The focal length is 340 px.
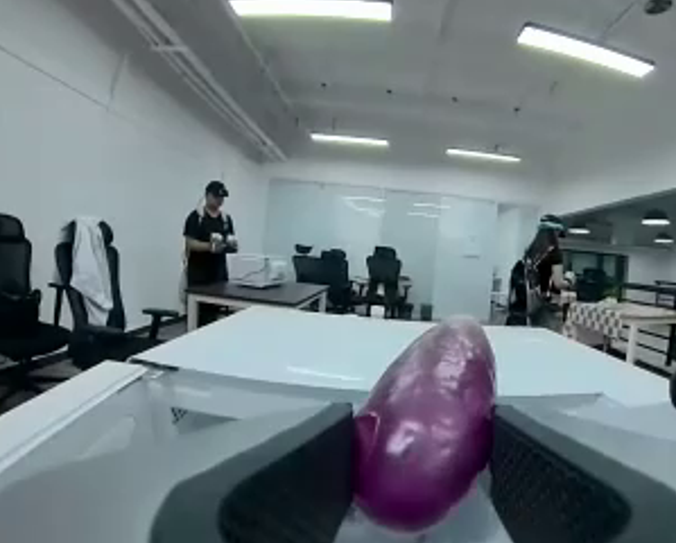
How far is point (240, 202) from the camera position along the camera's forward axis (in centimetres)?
546.3

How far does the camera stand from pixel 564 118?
4.439m

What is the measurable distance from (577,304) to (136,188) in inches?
187.70

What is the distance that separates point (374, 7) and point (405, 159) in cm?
397.3

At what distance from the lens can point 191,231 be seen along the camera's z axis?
9.740 ft

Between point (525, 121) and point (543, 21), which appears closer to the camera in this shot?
point (543, 21)

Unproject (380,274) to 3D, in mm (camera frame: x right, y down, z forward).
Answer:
(531, 45, 4280)

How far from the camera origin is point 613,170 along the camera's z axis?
3.610 m

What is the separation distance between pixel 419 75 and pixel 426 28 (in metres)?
1.098

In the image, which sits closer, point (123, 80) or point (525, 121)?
point (123, 80)

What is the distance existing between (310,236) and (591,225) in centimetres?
497.0

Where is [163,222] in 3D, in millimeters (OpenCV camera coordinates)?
(-1941, -509, 3741)

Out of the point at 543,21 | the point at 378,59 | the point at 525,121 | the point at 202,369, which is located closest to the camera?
the point at 202,369

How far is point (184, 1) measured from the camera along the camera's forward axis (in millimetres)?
2815

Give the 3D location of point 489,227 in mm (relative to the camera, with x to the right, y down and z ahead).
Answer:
(2636, -771, 5542)

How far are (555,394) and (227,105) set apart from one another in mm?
4604

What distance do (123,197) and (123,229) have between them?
0.292 m

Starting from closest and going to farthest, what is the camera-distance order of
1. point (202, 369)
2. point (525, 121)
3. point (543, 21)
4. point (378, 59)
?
1. point (202, 369)
2. point (543, 21)
3. point (378, 59)
4. point (525, 121)

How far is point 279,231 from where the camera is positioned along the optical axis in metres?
6.227

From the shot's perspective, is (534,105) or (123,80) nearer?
(123,80)

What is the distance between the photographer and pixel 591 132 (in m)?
4.089

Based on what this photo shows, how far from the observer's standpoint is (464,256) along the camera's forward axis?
18.502 ft

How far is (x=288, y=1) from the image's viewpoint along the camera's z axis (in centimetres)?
206.6
